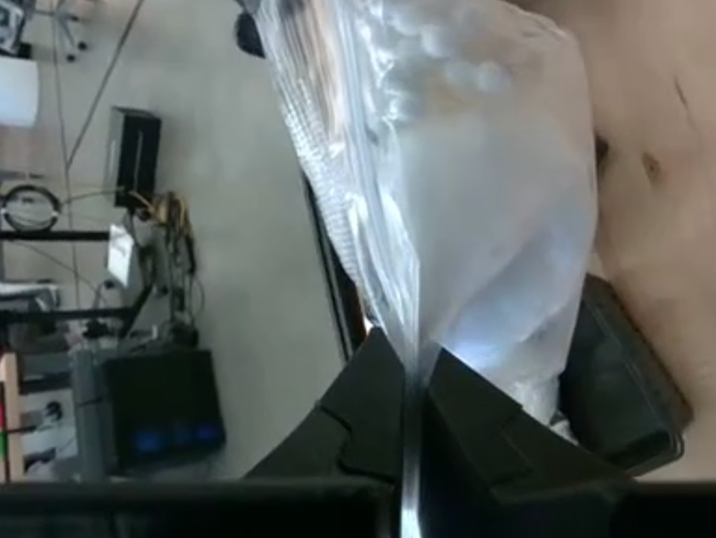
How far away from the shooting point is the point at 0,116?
16.381 feet

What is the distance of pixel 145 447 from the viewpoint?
2632 millimetres

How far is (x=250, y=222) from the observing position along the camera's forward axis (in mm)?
2646

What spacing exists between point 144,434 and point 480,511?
9.340 feet

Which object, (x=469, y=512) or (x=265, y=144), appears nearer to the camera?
(x=469, y=512)

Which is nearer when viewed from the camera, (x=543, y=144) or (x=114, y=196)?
(x=543, y=144)

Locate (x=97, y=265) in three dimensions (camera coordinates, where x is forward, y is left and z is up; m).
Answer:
(3.865, 1.691, 0.025)

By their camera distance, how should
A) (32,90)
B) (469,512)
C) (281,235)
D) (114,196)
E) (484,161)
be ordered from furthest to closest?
(32,90)
(114,196)
(281,235)
(484,161)
(469,512)

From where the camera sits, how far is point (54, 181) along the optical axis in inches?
214.32

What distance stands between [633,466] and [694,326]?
7.8 cm

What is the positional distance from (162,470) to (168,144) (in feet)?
5.822

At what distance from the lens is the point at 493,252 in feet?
0.324

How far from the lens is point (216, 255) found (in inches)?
114.62

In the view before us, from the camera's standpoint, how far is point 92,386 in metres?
2.700

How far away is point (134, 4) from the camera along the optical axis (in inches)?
150.00

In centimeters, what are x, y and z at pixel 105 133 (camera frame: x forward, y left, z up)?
(421.5, 180.4, 96.8)

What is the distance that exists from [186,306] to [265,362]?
0.864m
